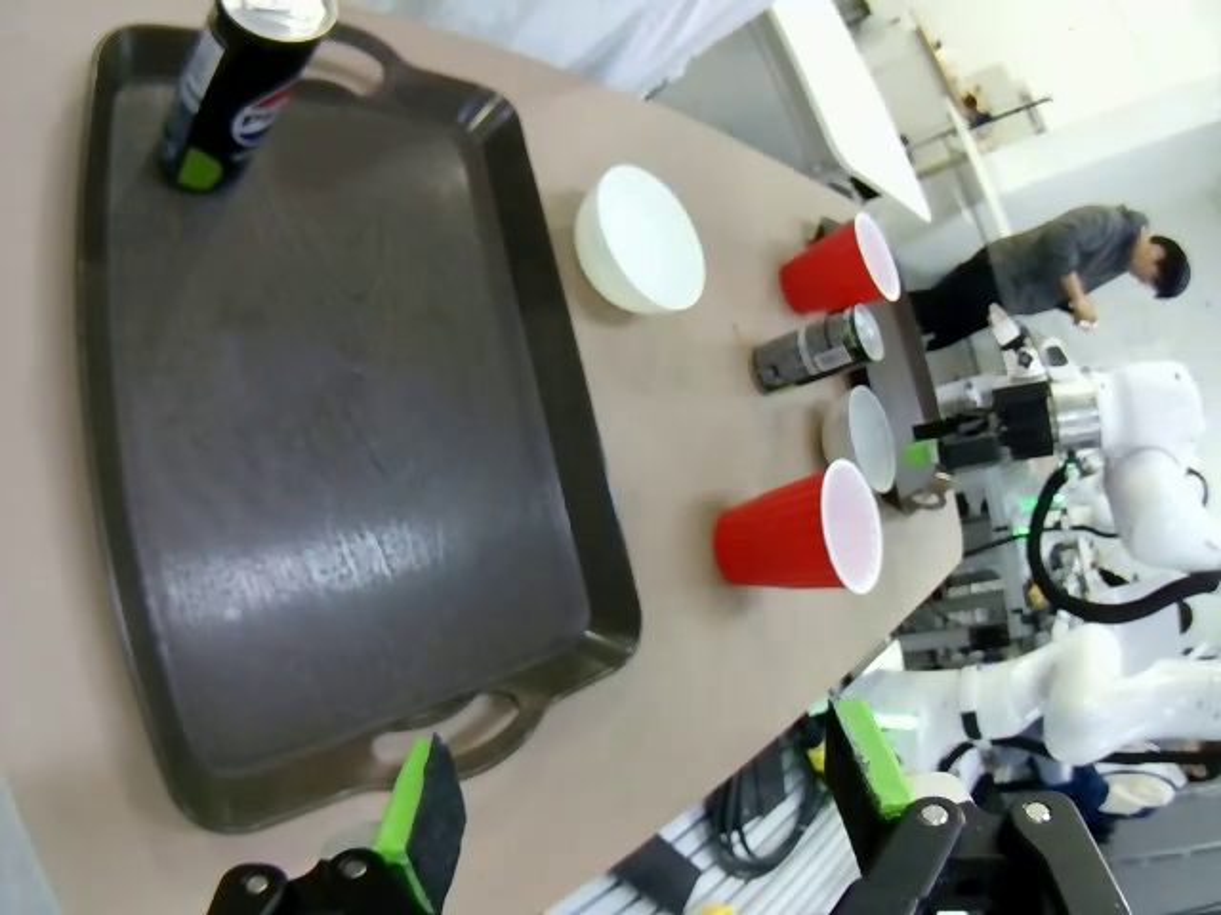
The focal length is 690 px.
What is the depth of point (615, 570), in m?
0.426
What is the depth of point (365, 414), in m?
0.347
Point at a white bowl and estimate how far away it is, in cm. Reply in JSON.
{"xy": [638, 243], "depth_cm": 45.8}
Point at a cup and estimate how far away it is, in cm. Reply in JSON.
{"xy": [811, 532], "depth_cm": 45.5}
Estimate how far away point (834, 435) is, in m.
0.679
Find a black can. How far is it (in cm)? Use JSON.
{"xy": [256, 46], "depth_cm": 20.6}
